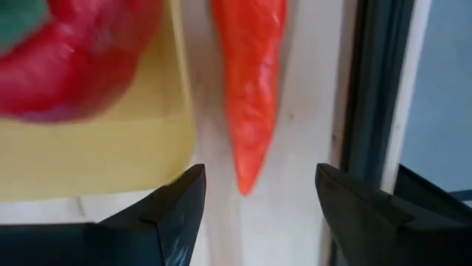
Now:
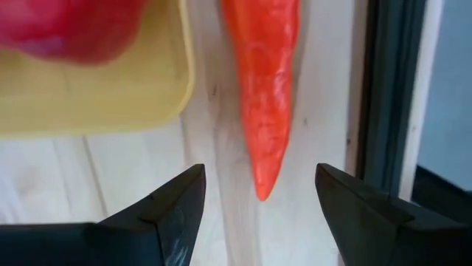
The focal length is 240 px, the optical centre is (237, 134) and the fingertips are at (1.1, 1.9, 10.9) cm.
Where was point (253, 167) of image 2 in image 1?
[236, 161]
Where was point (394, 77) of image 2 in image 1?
[380, 73]
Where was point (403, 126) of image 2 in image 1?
[387, 124]
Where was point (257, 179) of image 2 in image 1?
[240, 173]
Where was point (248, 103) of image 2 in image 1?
[233, 94]
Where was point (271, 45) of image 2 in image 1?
[258, 33]
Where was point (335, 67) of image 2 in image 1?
[323, 61]
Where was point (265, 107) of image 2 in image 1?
[250, 99]
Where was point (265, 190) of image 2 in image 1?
[248, 184]
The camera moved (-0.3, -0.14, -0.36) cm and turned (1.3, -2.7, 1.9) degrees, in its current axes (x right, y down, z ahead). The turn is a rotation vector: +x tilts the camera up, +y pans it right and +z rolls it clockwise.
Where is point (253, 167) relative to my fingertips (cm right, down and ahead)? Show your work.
Match in image 1: (236, 161)
Lens distortion: small
With the camera's turn undone = (236, 161) rotated by (-1.3, 2.7, -1.9) degrees = (248, 166)
Shift in x = 248 − 253 = -5 px, too small to triangulate
Depth ≈ 14.5 cm
Right of the camera = (x − centre x) × depth ÷ focal length = (253 − 237) × 14.5 ÷ 240 = 1.0 cm
Down from the camera = (y − centre y) × depth ÷ focal length = (167 − 134) × 14.5 ÷ 240 = 2.0 cm
From the fingertips = (right, down, depth) − fingertips = (1.0, 2.0, 14.5) − (1.1, 1.9, 10.9) = (-0.1, 0.1, 3.6) cm
Would closing now pinch that exact spot? no
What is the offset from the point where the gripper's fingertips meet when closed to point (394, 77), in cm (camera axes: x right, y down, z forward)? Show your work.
Match in image 1: (380, 73)
Lens distortion: small
With the camera's turn undone = (380, 73) rotated by (-1.3, 2.7, -1.9) degrees = (393, 72)
Shift in y = 72 − 77 = -5 px, too small to triangulate
Depth ≈ 13.8 cm
Right of the camera = (x − centre x) × depth ÷ focal length = (394 − 237) × 13.8 ÷ 240 = 9.0 cm
Down from the camera = (y − centre y) × depth ÷ focal length = (77 − 134) × 13.8 ÷ 240 = -3.3 cm
From the fingertips = (right, down, depth) − fingertips = (9.0, -3.3, 13.8) − (1.1, 1.9, 10.9) = (7.9, -5.2, 2.9) cm
Would closing now pinch that exact spot? no
